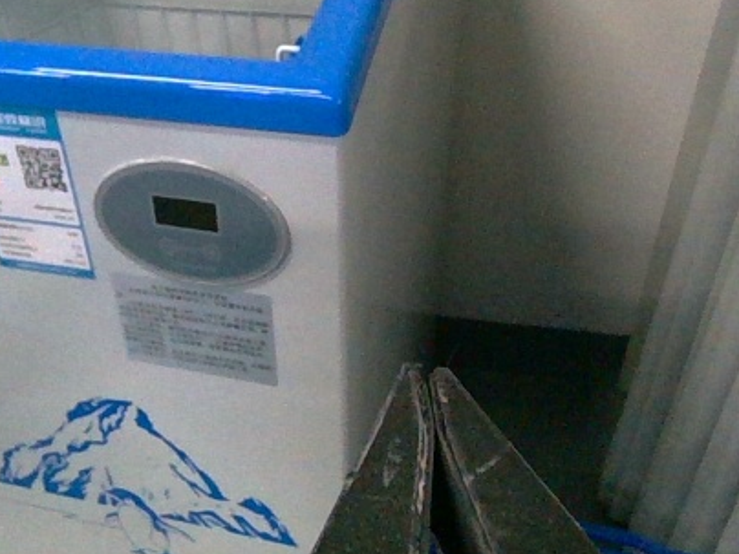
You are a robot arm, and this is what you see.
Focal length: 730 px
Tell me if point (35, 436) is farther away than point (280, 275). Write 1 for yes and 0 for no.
1

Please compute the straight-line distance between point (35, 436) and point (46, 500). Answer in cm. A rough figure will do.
8

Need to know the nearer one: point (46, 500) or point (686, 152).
point (46, 500)

